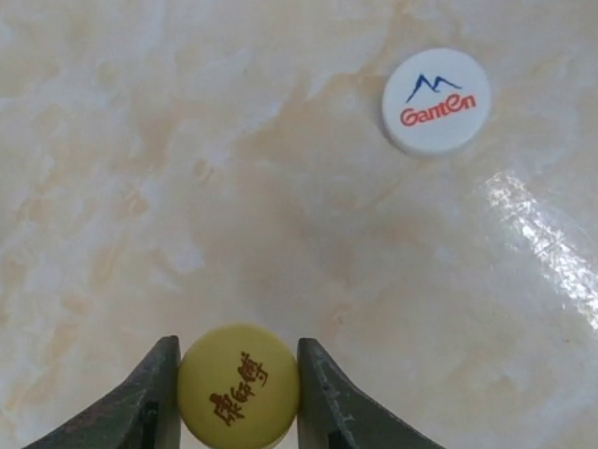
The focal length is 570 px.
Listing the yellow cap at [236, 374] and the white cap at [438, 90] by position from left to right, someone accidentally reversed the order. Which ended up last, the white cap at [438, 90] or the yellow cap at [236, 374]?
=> The yellow cap
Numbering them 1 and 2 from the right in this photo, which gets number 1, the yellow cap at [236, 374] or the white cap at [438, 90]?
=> The white cap
